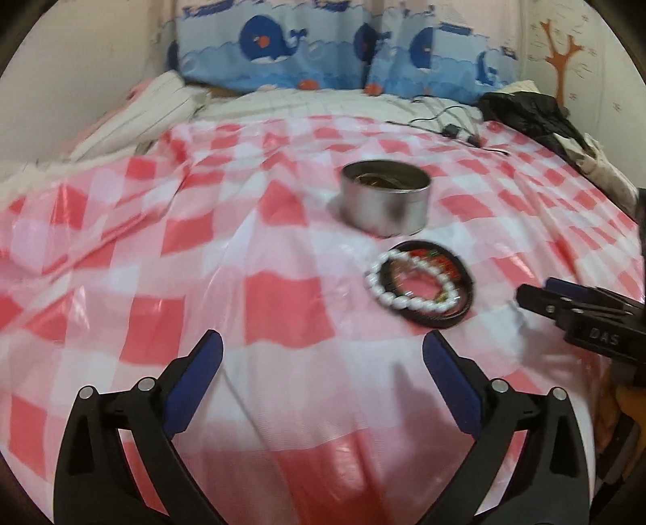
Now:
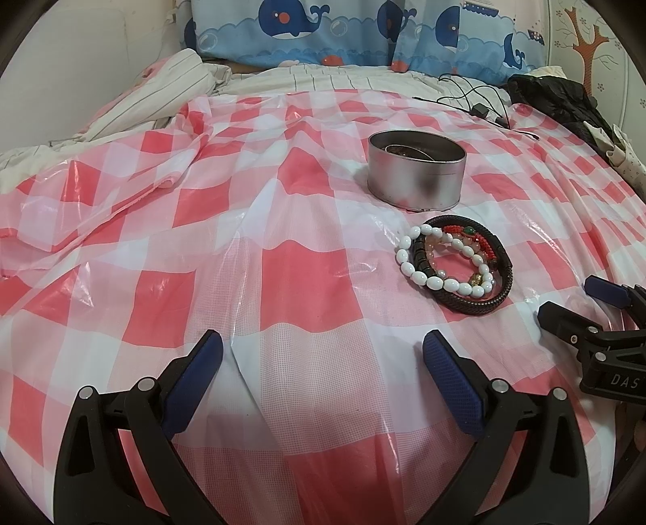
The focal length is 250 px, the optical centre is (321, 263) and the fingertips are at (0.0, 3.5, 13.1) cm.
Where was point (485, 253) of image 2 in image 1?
[450, 272]
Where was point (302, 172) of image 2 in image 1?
[279, 204]
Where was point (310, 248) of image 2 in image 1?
[288, 276]
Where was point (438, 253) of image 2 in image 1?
[405, 275]
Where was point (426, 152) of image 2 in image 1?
[395, 179]
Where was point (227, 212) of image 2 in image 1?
[211, 242]
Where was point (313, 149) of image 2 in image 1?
[289, 180]
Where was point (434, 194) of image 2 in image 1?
[402, 220]
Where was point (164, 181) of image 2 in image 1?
[151, 210]
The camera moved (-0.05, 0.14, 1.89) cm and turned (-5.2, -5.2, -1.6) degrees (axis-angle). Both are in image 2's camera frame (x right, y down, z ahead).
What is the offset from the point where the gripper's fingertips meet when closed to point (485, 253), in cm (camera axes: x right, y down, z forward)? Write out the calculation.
Match in image 1: (450, 272)
Lens distortion: too large to triangulate
Depth by eye ≈ 15.4 cm
Right of the camera ≈ 12.1 cm
Down from the camera ≈ -0.8 cm
From the fingertips = (right, down, depth) − fingertips = (12.1, -0.8, 15.4) − (0.0, 3.5, 13.1) = (12.1, -4.3, 2.3) cm
Between the fingers? no
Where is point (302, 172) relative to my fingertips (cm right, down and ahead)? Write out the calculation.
Match in image 1: (279, 204)
Lens distortion: small
With the camera's turn undone = (279, 204) rotated by (5.2, 5.2, 1.6) degrees = (303, 179)
Shift in y = 179 − 172 = 7 px, too small to triangulate
Depth by eye ≈ 20.1 cm
Right of the camera ≈ -1.6 cm
Down from the camera ≈ -7.7 cm
From the fingertips = (right, down, depth) − fingertips = (-1.6, -7.7, 20.1) − (0.0, 3.5, 13.1) = (-1.6, -11.2, 7.0) cm
Between the fingers? no
